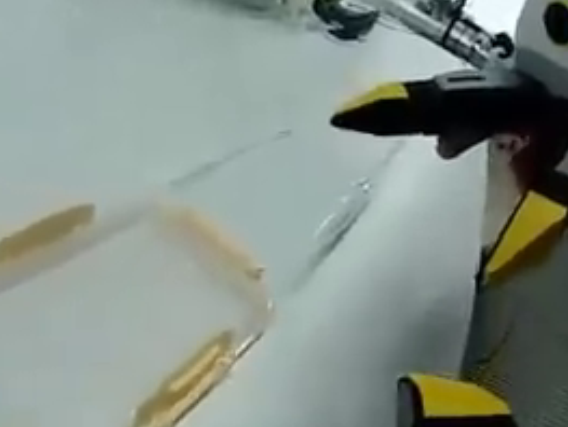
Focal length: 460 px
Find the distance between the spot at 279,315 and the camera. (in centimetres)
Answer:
It's roughly 26.0 centimetres from the lens.
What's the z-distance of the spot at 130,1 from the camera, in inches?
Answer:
Somewhere near 23.9 inches.
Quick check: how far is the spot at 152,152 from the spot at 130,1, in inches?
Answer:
About 16.2 inches, straight-line.
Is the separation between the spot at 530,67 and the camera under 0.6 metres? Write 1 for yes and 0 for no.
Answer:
1
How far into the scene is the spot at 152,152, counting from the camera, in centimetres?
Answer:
Roughly 32.9 centimetres.
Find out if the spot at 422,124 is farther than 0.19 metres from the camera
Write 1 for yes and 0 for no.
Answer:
1
